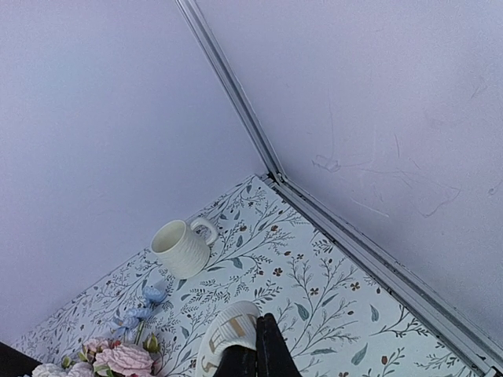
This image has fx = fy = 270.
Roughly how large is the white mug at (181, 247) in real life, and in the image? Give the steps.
Actual size: about 12.4 cm
Edges: (164, 265), (208, 221)
Size in the image = sqrt((208 - 164)^2 + (265 - 221)^2) = 62 px
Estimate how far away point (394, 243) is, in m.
0.372
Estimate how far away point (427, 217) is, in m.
0.261
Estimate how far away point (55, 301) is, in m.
0.610
